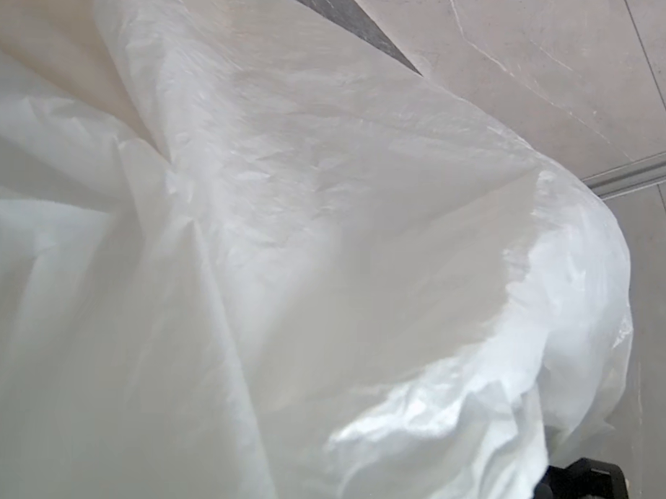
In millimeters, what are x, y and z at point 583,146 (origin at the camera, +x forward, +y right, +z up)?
(804, 415, 163)

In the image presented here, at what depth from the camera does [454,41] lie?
1.972ft

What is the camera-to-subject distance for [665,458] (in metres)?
0.752

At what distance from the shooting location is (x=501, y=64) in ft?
2.096

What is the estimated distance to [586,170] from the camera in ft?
2.846

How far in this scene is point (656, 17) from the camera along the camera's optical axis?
22.71 inches

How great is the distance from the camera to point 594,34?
1.962ft

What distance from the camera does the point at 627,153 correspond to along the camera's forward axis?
0.824 m

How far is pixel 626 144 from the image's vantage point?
31.58 inches

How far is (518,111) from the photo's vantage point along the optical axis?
0.722 metres
